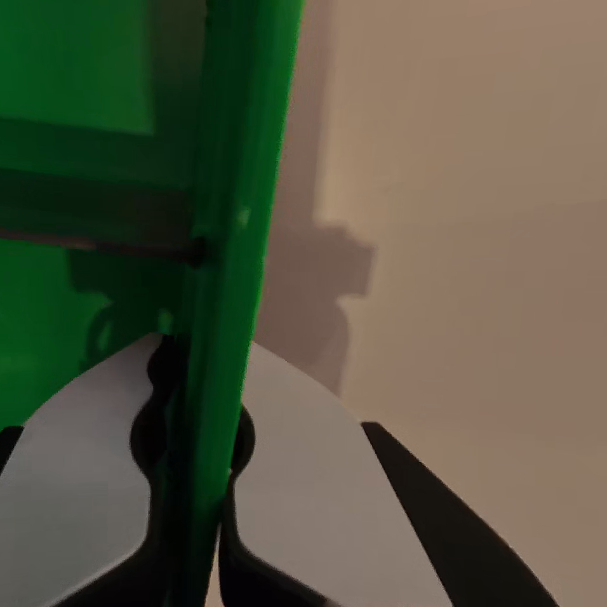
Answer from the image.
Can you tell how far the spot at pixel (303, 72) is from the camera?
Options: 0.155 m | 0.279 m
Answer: 0.155 m
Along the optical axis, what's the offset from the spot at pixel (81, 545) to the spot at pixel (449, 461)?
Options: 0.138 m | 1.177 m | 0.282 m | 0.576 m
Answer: 0.138 m
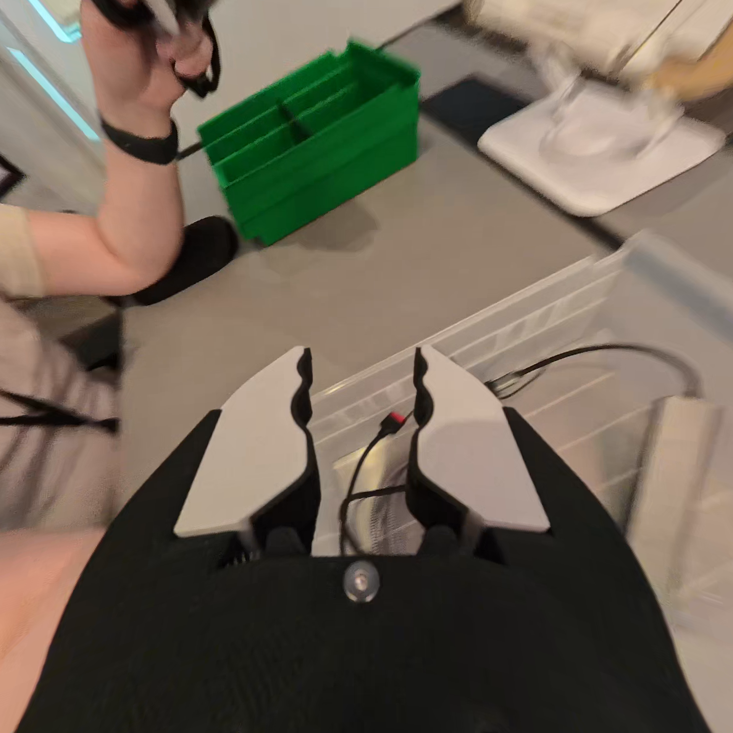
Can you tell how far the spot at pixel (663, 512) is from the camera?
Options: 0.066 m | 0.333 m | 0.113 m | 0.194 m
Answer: 0.194 m
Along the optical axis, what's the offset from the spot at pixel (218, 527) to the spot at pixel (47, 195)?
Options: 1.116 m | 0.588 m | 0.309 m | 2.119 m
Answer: 2.119 m
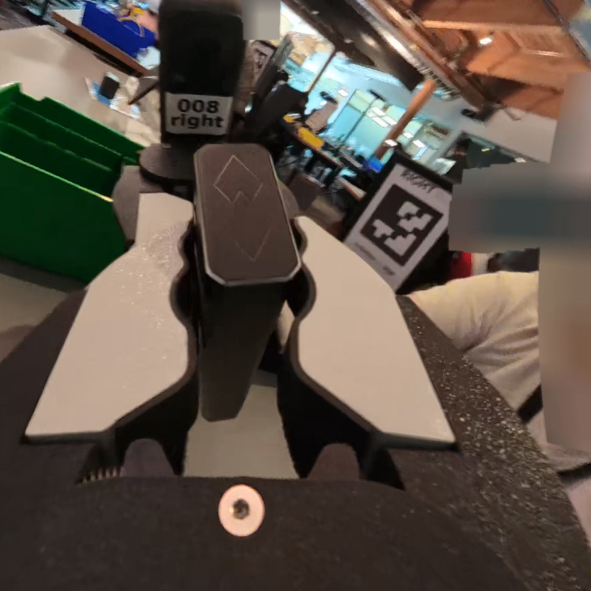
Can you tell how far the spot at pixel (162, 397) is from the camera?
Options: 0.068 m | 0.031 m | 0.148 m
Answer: 0.068 m
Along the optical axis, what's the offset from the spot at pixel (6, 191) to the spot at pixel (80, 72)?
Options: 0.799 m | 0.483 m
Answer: 0.799 m
